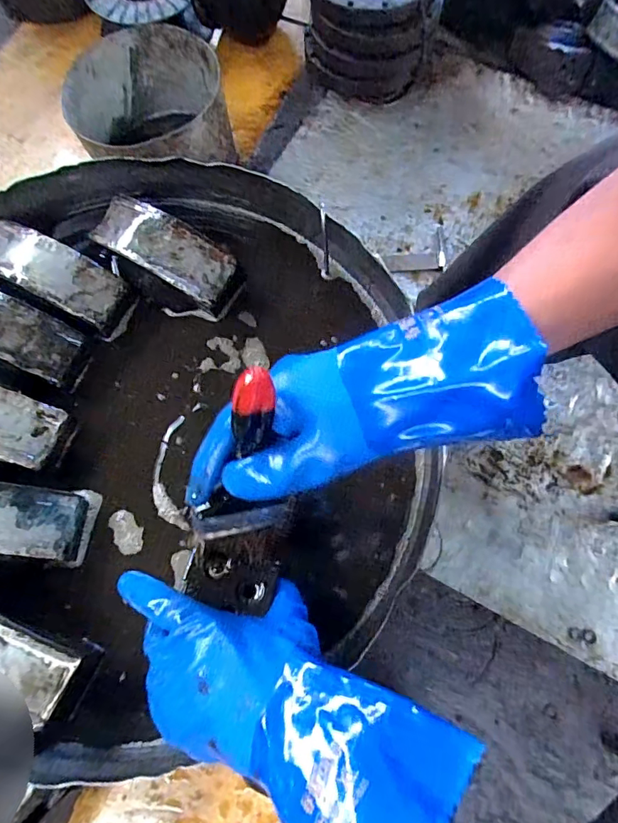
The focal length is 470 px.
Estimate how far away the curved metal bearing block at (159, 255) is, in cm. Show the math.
Edge pixels: (102, 217), (230, 306)
True span ≈ 16.4 cm
Span in the image = sqrt((230 - 102)^2 + (306 - 217)^2) = 156 px
Distance from the camera = focal length * true span / span in the image = 470 * 16.4 / 156 = 49.4 cm
